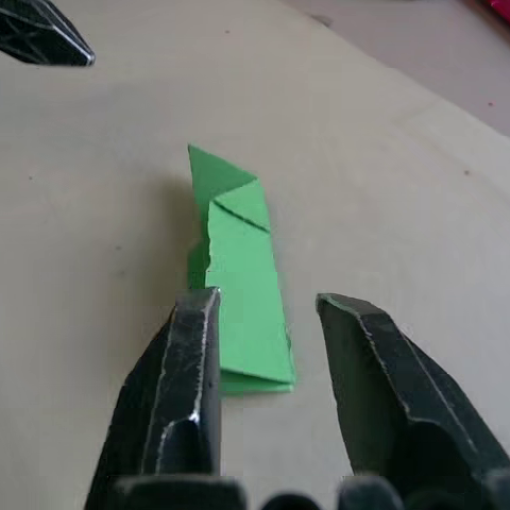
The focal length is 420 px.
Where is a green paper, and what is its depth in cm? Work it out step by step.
Position in the image: (233, 259)
Edge pixels: (188, 276), (273, 262)
Size in pixels = √((273 - 188)² + (276 - 262)²) = 86 px
Real size ≈ 4.1 cm
Depth = focal length · real size / size in pixels = 420 · 4.1 / 86 = 20.0 cm
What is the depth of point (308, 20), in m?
0.37
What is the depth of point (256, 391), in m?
0.17
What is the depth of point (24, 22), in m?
0.17
